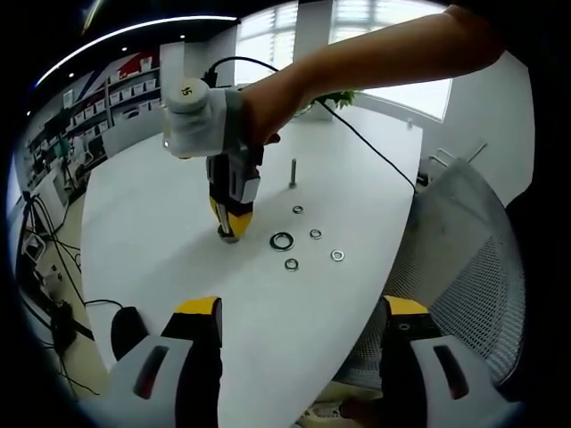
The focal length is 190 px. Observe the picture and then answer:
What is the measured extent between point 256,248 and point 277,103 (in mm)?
187

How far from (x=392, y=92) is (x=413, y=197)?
250.2 cm

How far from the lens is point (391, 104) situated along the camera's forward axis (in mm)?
2002

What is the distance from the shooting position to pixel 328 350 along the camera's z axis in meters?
0.161

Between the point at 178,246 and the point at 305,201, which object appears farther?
the point at 305,201

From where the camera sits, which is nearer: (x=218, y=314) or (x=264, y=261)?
(x=218, y=314)

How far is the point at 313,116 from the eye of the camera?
0.929 metres

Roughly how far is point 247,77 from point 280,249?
407.3cm

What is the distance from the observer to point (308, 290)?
8.55 inches

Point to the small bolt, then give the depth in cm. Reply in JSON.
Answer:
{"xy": [293, 173], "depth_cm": 36.3}

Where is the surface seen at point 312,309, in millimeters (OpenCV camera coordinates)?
(18, 105, 198)

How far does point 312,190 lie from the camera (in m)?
0.379

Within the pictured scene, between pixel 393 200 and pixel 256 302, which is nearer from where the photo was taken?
pixel 256 302

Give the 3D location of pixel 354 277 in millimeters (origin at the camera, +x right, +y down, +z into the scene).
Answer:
(76, 79, 234)

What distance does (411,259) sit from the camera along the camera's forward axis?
0.265m

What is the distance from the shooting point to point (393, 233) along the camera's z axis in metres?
0.303

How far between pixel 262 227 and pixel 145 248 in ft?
0.669

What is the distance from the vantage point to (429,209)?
1.046 feet
